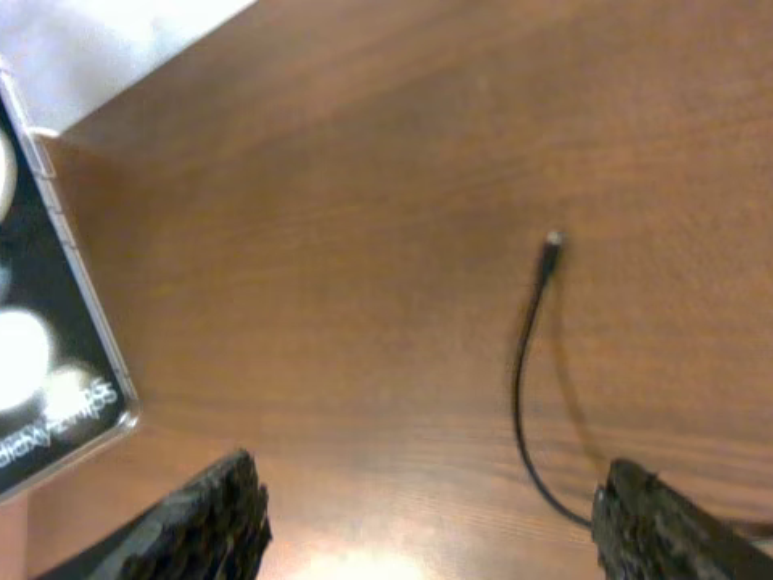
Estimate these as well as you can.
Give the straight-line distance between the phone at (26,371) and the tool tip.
The phone at (26,371) is 0.165 meters away.

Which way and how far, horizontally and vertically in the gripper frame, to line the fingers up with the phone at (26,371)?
The gripper should go 0.142 meters to the left and 0.029 meters down.

